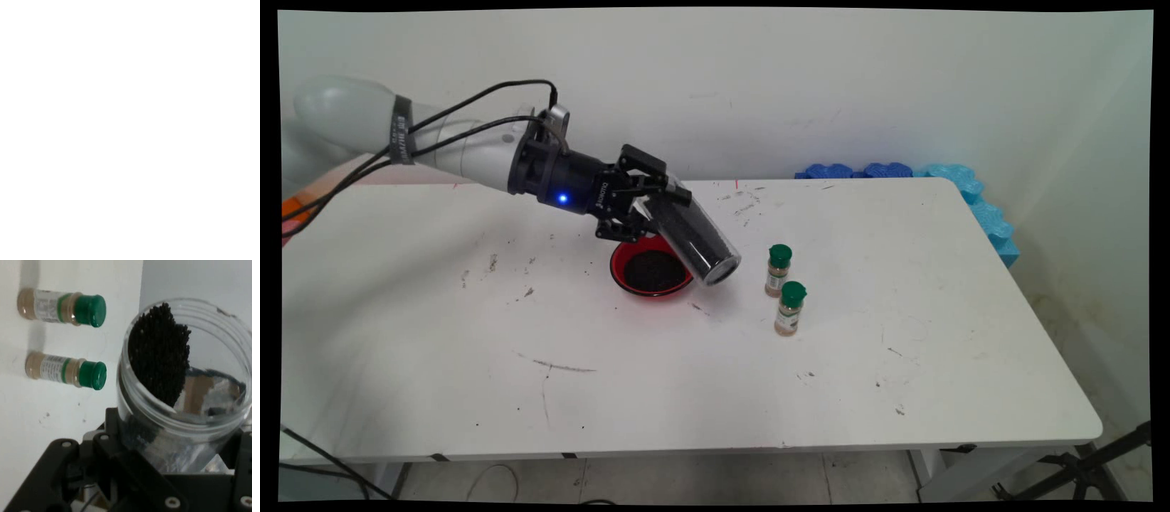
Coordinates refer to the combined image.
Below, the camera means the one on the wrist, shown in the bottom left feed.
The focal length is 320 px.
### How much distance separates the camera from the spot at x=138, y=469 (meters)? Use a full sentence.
The spot at x=138, y=469 appears at a camera distance of 0.110 m.

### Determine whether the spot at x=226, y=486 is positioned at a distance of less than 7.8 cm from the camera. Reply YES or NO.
NO.

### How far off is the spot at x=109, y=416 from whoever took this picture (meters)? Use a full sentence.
From the lens, the spot at x=109, y=416 is about 0.173 m away.

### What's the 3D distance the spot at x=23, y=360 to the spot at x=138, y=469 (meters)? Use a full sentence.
The distance separating the spot at x=23, y=360 and the spot at x=138, y=469 is roughly 0.327 m.

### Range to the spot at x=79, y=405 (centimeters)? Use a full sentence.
The z-distance from the camera to the spot at x=79, y=405 is 57.0 cm.

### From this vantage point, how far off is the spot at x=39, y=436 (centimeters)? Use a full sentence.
The spot at x=39, y=436 appears at a camera distance of 46.4 cm.

